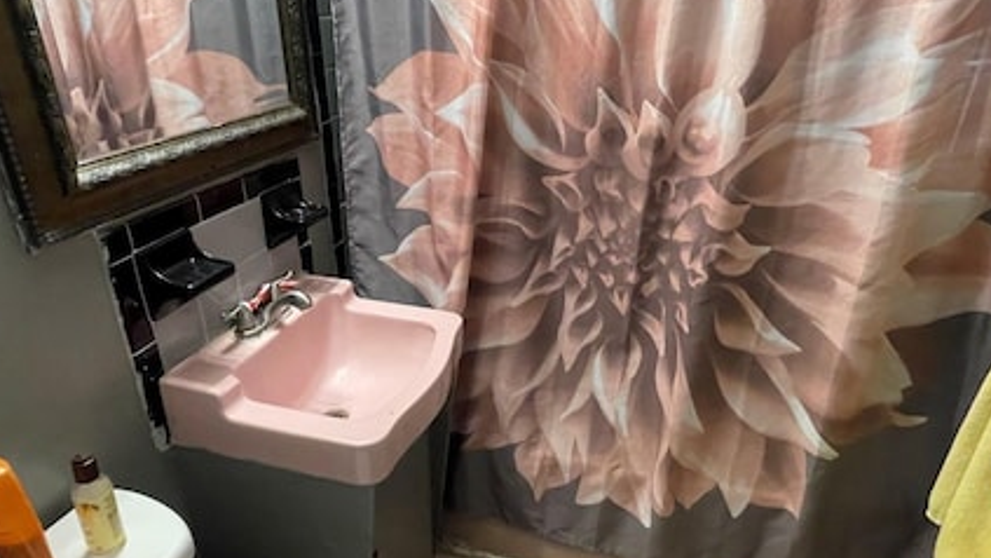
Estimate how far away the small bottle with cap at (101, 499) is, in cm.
73.2
